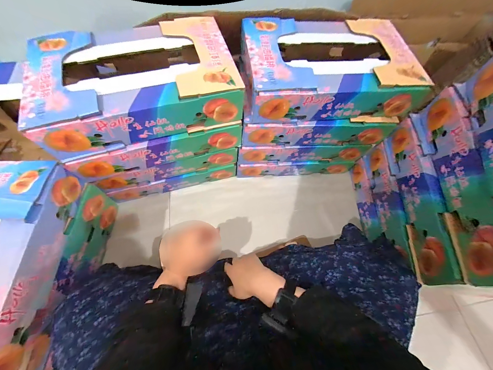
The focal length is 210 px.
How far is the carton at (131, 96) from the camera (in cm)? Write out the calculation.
Endpoints: (18, 122), (238, 71)
Physical span ≈ 50.5 cm
Apparent span = √((238 - 18)² + (122 - 71)²) = 226 px
Depth = focal length · physical span / apparent span = 210 · 50.5 / 226 = 46.9 cm
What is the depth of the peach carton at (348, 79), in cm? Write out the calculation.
Endpoints: (244, 75), (428, 75)
Physical span ≈ 46.0 cm
Apparent span = 428 - 244 = 184 px
Depth = focal length · physical span / apparent span = 210 · 46.0 / 184 = 52.5 cm
